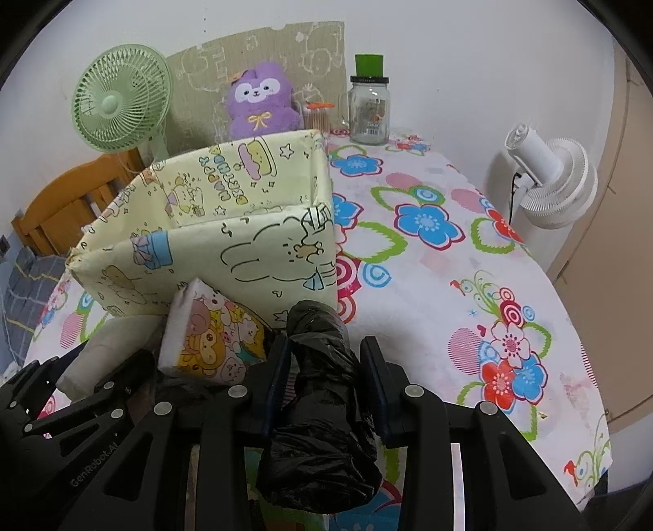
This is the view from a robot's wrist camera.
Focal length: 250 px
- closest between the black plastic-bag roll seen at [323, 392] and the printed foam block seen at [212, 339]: the black plastic-bag roll
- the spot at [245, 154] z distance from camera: 22 cm
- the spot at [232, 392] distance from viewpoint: 8 cm
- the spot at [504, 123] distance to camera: 48 cm
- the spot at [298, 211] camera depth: 11 cm
